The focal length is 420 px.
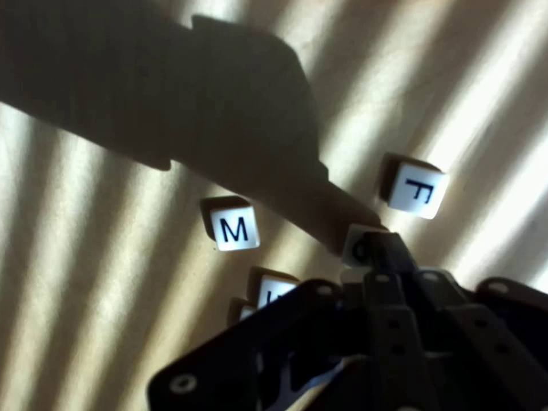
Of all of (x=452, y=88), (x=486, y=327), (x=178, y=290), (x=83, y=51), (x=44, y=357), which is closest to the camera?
(x=486, y=327)

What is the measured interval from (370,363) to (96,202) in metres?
0.149

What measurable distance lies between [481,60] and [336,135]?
0.186 ft

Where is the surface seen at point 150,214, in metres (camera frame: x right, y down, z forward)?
(-0.053, 0.004, 0.188)

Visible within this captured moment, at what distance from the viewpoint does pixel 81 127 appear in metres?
0.180

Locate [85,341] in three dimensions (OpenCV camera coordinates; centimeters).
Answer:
(-9.6, 7.0, 22.3)

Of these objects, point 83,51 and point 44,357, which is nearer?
point 83,51

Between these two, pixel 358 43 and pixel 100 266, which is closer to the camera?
pixel 358 43

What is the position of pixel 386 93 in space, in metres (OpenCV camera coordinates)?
(0.041, -0.041, 0.151)

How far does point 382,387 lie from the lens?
7.4 cm

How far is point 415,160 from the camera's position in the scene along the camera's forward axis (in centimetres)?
15.7

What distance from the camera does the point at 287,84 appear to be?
0.515 ft

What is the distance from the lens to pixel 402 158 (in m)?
0.158

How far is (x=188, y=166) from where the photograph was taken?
0.580ft

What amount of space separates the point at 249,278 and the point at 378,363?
11.3cm

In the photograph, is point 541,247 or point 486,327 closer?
point 486,327

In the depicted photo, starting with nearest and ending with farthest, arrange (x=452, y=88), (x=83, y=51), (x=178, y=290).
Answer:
1. (x=452, y=88)
2. (x=83, y=51)
3. (x=178, y=290)

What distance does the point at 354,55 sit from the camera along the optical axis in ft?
0.487

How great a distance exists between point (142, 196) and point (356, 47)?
0.108 meters

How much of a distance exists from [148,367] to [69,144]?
117mm

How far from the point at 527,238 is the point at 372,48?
0.096 metres

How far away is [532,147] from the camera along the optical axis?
0.147m

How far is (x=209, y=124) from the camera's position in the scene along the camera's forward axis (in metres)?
0.169
